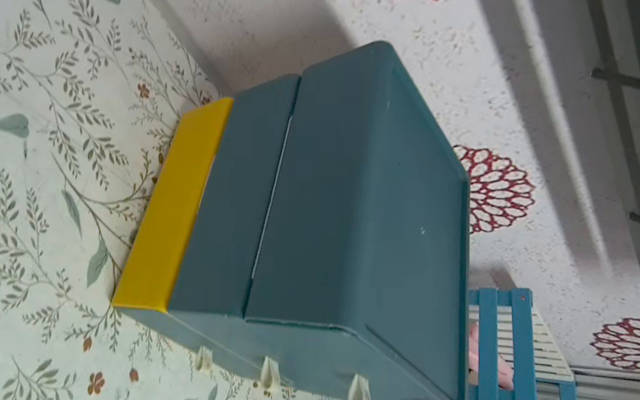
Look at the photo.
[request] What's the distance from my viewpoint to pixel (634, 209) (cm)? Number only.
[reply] 45.0
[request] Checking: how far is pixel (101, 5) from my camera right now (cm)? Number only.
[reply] 37.8
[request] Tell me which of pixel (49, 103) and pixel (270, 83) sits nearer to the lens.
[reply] pixel (49, 103)
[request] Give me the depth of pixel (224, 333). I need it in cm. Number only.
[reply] 33.7
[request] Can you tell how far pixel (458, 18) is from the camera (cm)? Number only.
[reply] 47.7
